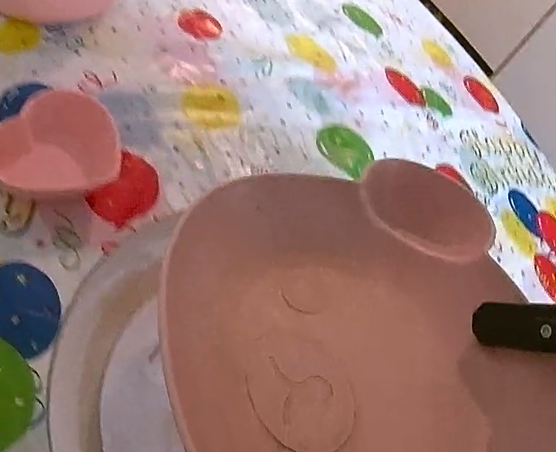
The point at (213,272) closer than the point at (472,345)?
Yes
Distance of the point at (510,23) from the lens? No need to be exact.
208 centimeters
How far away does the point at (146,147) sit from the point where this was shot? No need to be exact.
32 centimeters
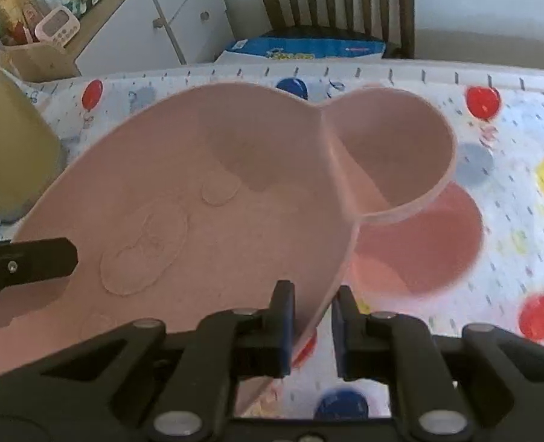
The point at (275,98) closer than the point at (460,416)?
No
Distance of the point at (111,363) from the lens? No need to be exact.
8 centimeters
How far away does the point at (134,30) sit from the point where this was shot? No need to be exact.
84 centimeters
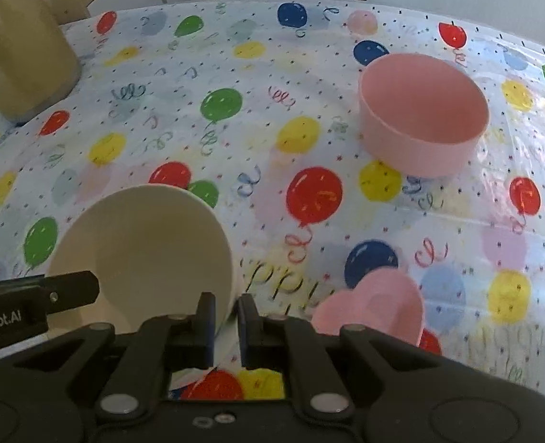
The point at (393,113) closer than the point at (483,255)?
No
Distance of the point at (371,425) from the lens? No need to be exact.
5 centimeters
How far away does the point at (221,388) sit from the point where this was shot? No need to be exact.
22 centimeters
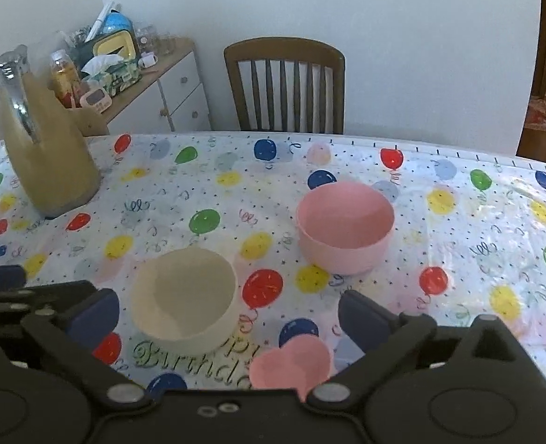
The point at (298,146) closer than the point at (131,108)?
Yes
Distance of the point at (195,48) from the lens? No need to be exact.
118 centimeters
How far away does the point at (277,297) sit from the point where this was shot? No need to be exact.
38 centimeters
